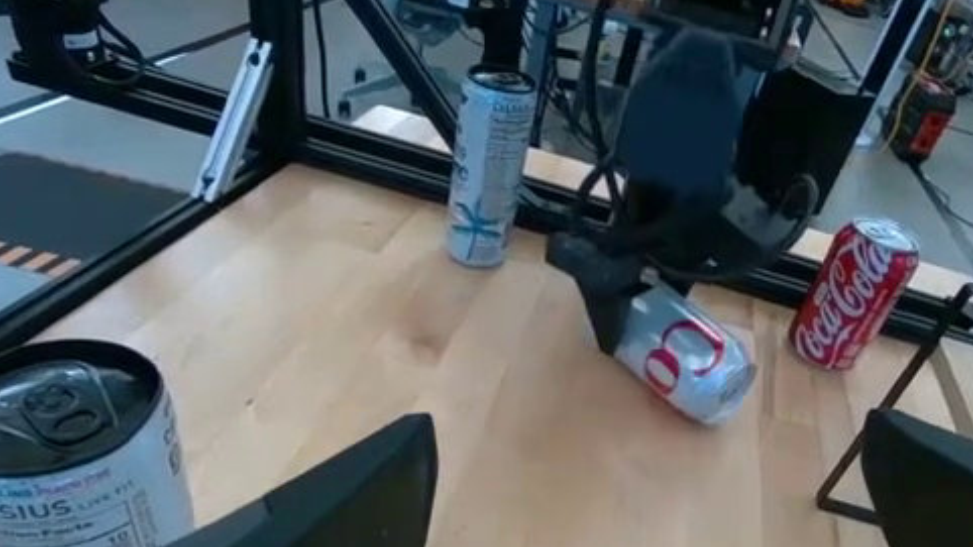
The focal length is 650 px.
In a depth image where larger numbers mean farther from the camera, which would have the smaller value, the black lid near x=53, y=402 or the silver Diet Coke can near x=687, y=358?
The black lid

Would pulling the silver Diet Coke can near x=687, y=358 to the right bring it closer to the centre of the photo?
No

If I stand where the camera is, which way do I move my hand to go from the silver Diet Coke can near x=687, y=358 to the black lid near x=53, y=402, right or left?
Left

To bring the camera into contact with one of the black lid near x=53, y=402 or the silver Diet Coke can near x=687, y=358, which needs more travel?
The silver Diet Coke can

